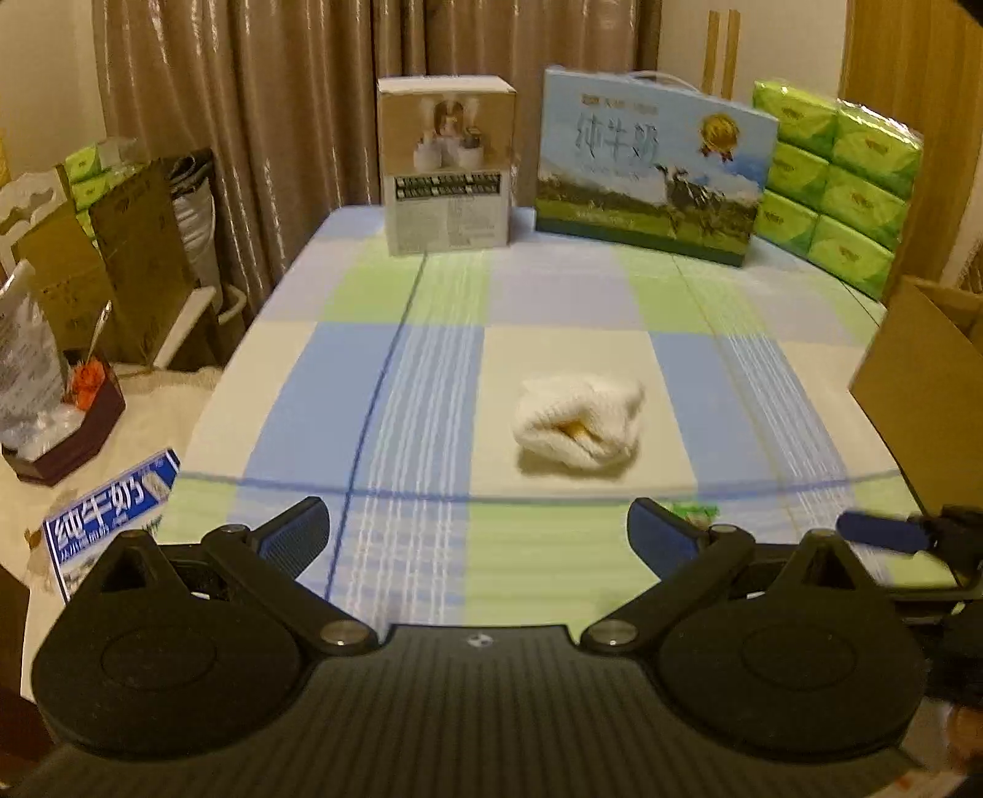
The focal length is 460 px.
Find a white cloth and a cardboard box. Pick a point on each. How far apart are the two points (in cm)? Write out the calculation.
White cloth: at (582, 422), depth ≈ 25.4 cm
Cardboard box: at (138, 267), depth ≈ 78.3 cm
Gap in the image plane ≈ 86.3 cm
Depth gap = 78.3 - 25.4 = 52.9 cm
Distance = sqrt(gap in the image plane^2 + depth gap^2) = sqrt(86.3^2 + 52.9^2) = 101.2 cm
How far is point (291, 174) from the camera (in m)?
1.238
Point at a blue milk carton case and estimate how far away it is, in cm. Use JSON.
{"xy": [639, 162], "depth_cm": 44.2}
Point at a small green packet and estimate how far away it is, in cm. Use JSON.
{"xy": [797, 175], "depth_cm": 47.9}
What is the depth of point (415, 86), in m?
0.367
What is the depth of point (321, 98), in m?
1.087
